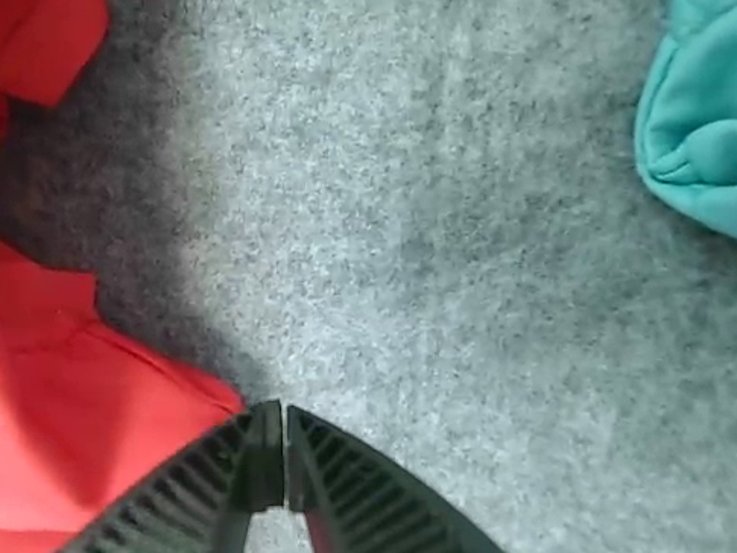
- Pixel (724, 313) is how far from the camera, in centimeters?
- 16.8 centimeters.
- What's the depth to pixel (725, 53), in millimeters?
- 149 millimeters.
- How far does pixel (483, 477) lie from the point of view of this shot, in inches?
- 7.0 inches.
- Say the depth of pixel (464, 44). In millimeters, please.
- 169 millimeters.
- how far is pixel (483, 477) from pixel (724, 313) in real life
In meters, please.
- 0.069 meters.
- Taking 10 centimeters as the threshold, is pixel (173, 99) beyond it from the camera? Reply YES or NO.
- YES.
